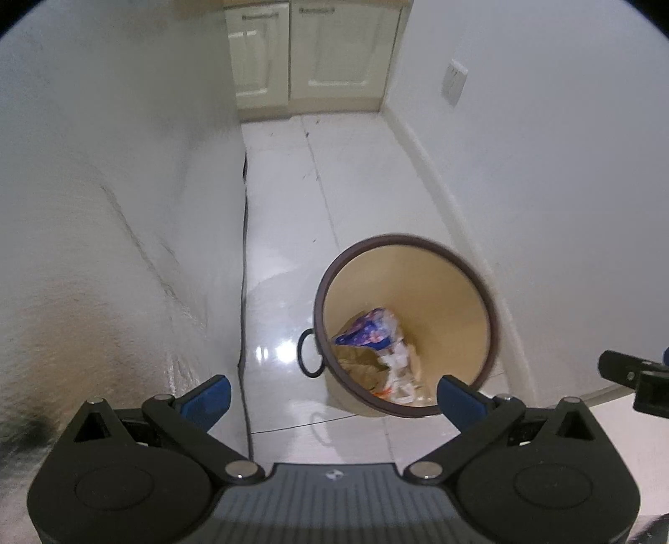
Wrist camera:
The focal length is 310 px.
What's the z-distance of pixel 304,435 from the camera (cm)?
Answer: 53.7 cm
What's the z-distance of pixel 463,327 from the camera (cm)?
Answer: 44.8 cm
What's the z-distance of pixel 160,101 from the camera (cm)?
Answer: 21.7 cm
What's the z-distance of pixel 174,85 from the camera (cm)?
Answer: 25.0 cm
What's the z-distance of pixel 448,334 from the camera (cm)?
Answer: 49.3 cm
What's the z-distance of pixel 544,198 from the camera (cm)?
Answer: 44.8 cm
